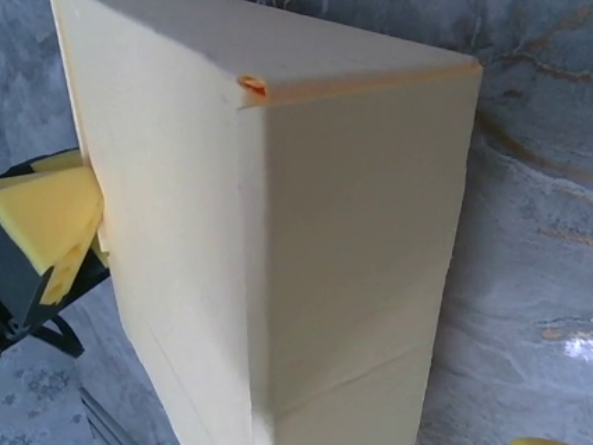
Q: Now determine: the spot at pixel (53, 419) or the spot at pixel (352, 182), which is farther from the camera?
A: The spot at pixel (53, 419).
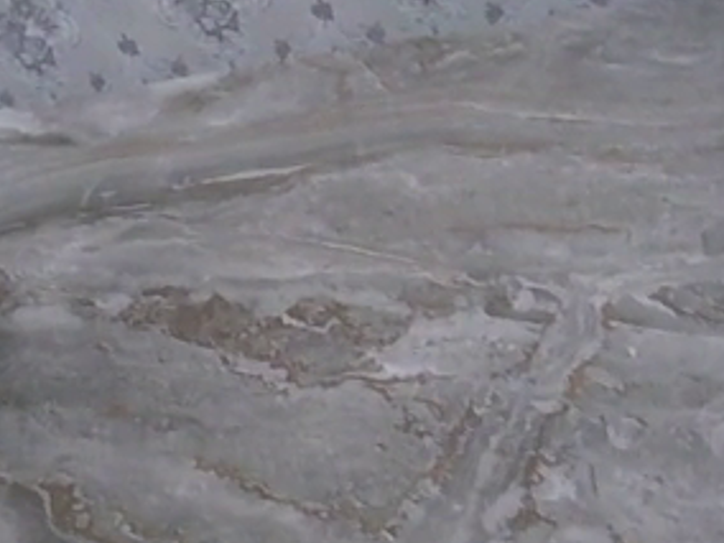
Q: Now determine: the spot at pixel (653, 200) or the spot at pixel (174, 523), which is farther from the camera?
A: The spot at pixel (653, 200).
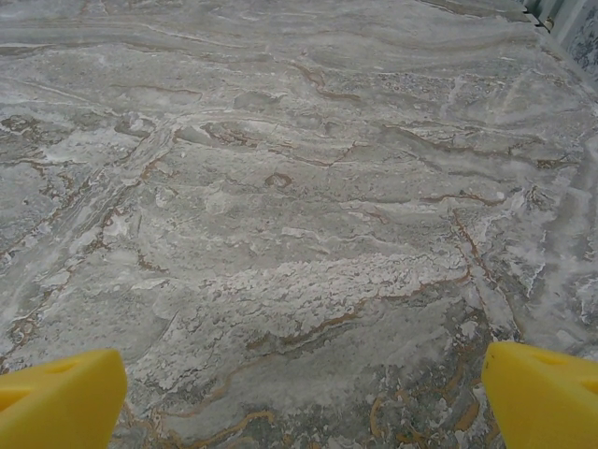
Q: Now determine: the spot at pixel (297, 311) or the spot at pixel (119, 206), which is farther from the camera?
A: The spot at pixel (119, 206).
